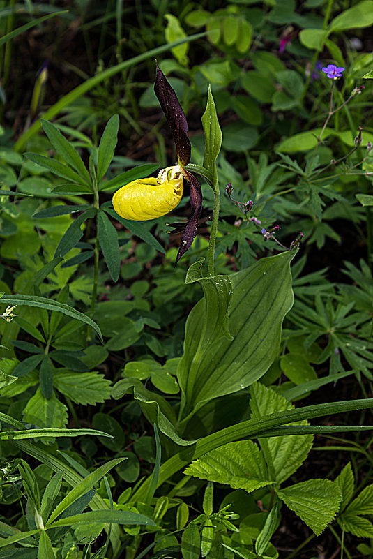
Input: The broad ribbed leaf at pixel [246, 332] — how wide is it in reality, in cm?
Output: Approx. 4.8 cm.
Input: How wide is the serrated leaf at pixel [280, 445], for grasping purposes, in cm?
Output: Approx. 2.6 cm.
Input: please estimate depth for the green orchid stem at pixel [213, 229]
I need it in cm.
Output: Approx. 33.4 cm.
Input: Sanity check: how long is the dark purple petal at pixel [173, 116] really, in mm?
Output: Approx. 49 mm.
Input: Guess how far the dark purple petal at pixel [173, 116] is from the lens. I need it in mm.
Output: Approx. 333 mm.
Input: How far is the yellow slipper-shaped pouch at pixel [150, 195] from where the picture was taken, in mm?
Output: Approx. 341 mm.
